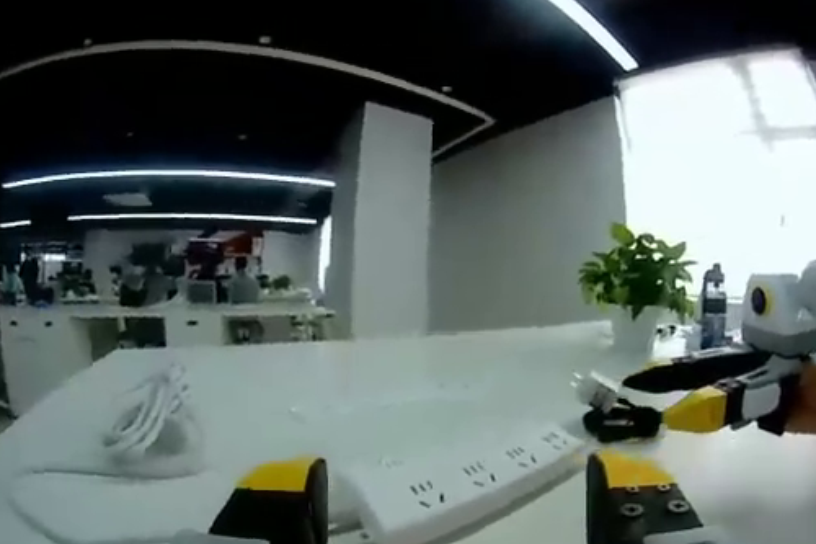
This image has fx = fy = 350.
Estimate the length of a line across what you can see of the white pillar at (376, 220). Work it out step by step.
Physical span ≈ 83.9 cm
Edges: (334, 219), (428, 222)
Apparent span = √((428 - 334)² + (222 - 219)²) = 94 px
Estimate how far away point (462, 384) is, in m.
0.57
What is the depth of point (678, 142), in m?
1.88
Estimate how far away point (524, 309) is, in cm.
307.0
